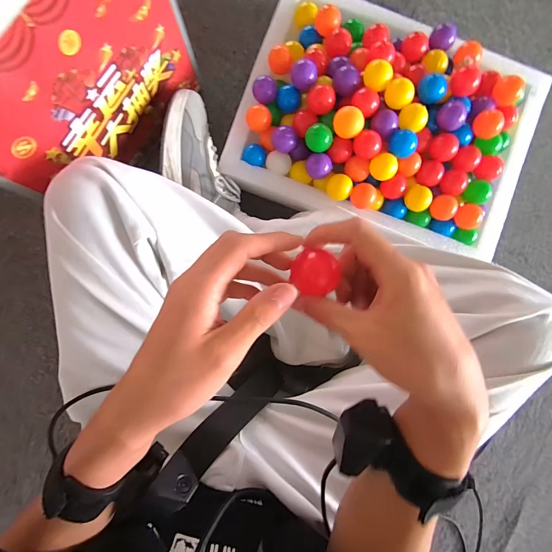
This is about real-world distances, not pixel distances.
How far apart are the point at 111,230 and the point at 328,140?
300mm

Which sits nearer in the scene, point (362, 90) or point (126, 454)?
point (126, 454)

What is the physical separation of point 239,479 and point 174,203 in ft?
1.02

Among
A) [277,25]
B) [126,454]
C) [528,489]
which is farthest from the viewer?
[528,489]

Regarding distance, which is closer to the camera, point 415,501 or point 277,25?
point 415,501

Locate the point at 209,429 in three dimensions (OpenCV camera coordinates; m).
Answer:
(-0.076, 0.173, 0.358)

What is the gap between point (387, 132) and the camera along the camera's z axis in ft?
1.42

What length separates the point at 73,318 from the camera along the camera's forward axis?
0.34 m

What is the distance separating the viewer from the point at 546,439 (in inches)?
21.31

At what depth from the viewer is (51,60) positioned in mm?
296

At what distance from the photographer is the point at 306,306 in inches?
8.73

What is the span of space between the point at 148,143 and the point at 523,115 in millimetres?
593

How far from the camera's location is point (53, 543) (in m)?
0.23

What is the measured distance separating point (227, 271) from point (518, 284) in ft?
1.07

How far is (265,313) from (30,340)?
0.52 metres

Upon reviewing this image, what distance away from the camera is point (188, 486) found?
23.5 centimetres

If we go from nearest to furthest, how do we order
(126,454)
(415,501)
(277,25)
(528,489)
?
1. (126,454)
2. (415,501)
3. (277,25)
4. (528,489)

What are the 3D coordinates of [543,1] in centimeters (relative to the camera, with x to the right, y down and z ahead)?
(48.6, -49.9, 57.4)

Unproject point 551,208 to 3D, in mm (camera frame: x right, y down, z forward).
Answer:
(486, -119, 559)

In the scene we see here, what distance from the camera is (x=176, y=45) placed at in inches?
16.66

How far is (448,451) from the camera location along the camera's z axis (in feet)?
0.65

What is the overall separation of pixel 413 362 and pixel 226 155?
0.40 metres
